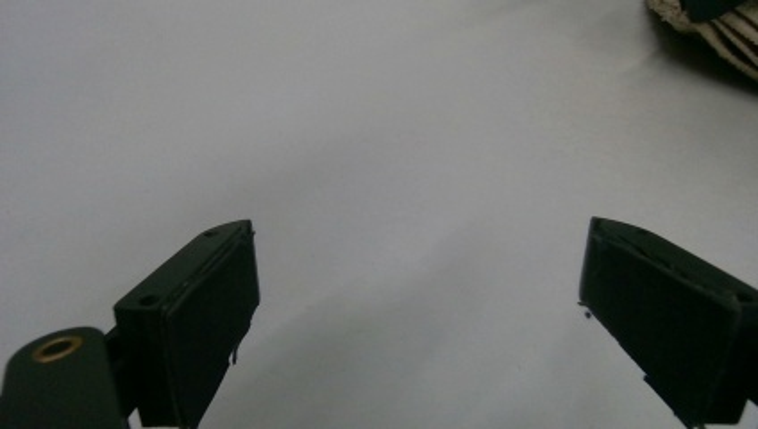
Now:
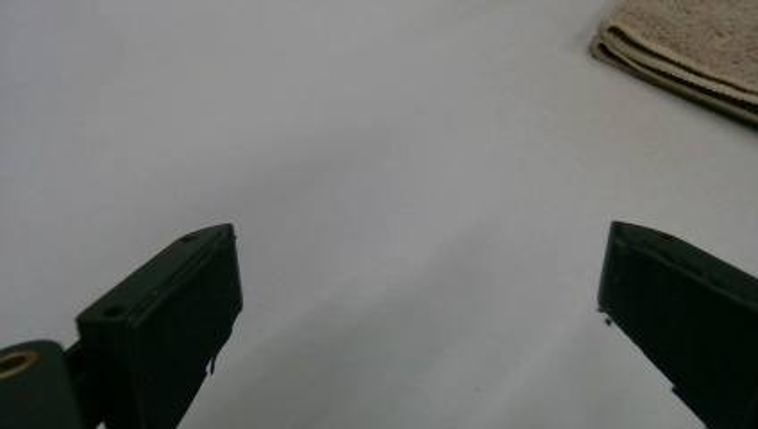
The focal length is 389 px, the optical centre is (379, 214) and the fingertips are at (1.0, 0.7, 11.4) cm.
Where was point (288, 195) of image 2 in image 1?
[305, 192]
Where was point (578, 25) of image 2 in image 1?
[595, 24]
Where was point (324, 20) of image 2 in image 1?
[347, 18]
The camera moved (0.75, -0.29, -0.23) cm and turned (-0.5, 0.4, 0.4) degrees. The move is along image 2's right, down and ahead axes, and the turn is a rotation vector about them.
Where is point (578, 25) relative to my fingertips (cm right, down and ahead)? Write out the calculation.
Match in image 1: (595, 24)
Lens distortion: small, but there's too little parallax to triangulate reliably
Depth by eye ≈ 25.3 cm
Right of the camera ≈ 13.1 cm
Down from the camera ≈ -12.4 cm
From the fingertips = (right, down, depth) − fingertips = (13.1, -12.4, 25.3) − (1.0, 0.7, 11.4) = (12.1, -13.1, 13.9) cm
Between the fingers? no
